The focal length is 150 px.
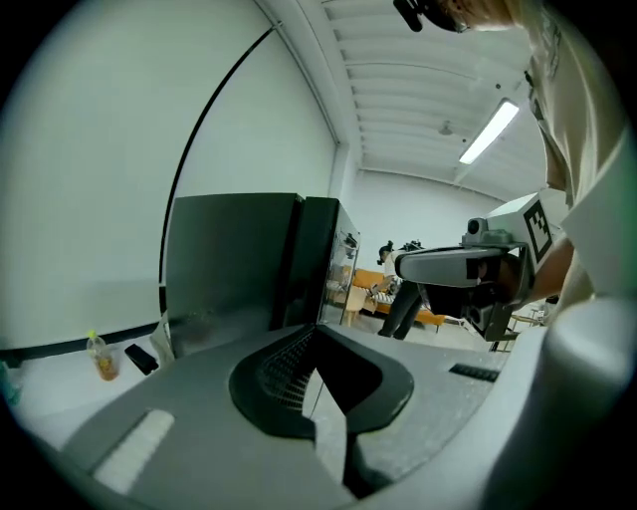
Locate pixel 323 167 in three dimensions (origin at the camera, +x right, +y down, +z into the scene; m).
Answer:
(0.096, -1.095, 1.828)

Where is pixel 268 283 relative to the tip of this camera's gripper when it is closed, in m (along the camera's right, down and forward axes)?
(-0.061, -0.018, 0.049)

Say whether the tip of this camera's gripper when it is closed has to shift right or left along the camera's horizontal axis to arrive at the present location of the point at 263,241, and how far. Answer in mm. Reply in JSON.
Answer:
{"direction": "left", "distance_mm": 68}

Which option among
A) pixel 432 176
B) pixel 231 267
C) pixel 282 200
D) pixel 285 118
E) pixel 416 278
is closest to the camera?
pixel 416 278

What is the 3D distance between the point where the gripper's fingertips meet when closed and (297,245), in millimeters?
76

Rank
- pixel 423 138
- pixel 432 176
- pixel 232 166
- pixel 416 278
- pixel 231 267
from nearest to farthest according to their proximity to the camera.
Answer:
pixel 416 278 → pixel 231 267 → pixel 232 166 → pixel 423 138 → pixel 432 176

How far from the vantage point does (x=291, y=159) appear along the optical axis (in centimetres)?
120.0

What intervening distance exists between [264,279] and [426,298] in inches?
7.84

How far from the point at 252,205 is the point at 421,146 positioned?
3039 mm

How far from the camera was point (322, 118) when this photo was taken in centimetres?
147.2

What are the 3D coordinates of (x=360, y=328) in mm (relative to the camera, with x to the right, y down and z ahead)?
(598, 1047, 1870)

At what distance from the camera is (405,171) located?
102.44 inches

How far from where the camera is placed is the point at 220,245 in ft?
0.627

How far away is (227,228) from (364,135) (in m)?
2.884

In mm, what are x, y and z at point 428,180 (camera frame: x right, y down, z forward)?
(2335, -1473, 2554)

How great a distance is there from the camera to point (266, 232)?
163 mm

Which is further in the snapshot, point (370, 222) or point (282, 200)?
point (370, 222)

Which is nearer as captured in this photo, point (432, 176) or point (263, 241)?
point (263, 241)

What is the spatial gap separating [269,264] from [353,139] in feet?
8.713

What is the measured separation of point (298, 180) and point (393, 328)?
1.837 meters

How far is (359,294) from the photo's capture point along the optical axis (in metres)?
1.943

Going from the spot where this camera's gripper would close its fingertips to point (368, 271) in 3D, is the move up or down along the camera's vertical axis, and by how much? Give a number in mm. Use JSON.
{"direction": "down", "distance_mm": 341}

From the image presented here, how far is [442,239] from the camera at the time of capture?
250.2 cm

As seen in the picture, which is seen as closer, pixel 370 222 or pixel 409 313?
pixel 409 313

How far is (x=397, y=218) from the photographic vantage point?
2.765m

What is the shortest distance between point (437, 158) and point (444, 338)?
3043 mm

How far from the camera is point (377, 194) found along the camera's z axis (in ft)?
9.448
